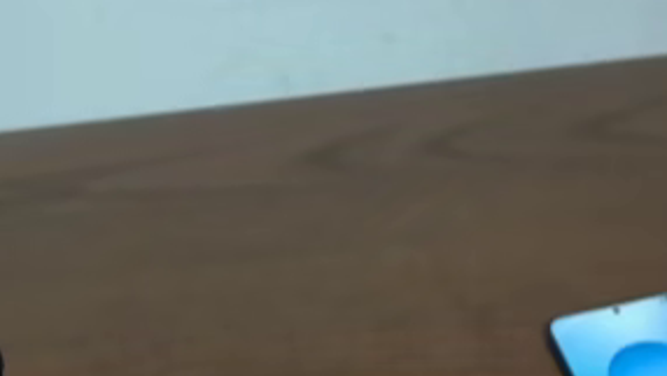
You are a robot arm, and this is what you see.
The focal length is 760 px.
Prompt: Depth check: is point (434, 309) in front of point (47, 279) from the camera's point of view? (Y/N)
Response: Y

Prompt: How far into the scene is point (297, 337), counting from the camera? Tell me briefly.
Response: 15.9 inches, roughly.

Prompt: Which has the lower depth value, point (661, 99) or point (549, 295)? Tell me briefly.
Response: Point (549, 295), I think.

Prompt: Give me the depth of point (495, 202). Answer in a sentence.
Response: I'd estimate 18.8 inches.

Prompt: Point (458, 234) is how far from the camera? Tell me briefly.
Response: 17.9 inches, roughly.

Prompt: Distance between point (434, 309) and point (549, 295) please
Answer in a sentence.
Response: It's about 2.4 inches.

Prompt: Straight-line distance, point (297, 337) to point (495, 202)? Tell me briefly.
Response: About 6.2 inches apart.

